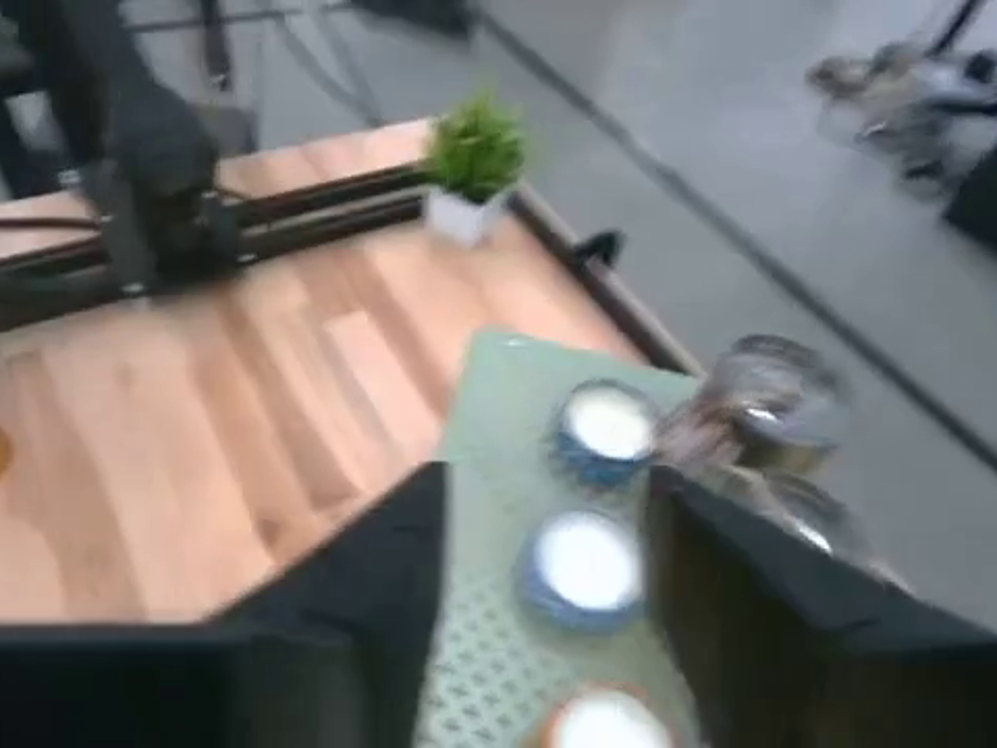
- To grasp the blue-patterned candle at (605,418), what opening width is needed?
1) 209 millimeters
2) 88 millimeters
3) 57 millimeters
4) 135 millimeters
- 3)
